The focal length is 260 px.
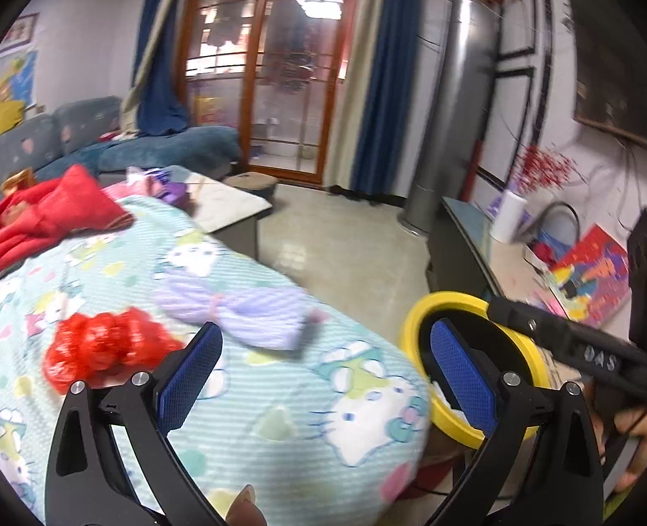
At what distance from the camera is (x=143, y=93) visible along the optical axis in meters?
1.51

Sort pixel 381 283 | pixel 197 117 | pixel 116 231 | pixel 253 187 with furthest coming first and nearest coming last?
pixel 197 117 → pixel 253 187 → pixel 381 283 → pixel 116 231

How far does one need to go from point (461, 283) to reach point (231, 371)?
2.818ft

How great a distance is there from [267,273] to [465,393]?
267 mm

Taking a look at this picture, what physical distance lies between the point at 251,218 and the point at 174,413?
819 mm

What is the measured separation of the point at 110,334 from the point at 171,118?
2.46 metres

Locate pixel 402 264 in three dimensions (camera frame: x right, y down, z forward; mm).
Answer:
(453, 7, 1428)

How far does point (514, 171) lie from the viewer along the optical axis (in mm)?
1074

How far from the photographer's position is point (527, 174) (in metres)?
0.72

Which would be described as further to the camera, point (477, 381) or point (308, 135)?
point (308, 135)

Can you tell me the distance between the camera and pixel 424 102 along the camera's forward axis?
159.7 centimetres

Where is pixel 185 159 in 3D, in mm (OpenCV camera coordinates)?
(-883, -656, 1383)

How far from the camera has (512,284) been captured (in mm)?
608

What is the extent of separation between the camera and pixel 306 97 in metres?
1.94

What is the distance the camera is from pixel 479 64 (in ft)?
3.51

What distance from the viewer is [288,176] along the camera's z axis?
225.7 centimetres

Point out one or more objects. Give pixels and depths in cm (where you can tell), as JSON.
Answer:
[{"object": "cartoon-print blanket", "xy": [282, 416], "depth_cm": 17.1}, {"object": "crumpled red plastic wrapper", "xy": [104, 349]}]

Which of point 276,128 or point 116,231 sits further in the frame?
point 276,128
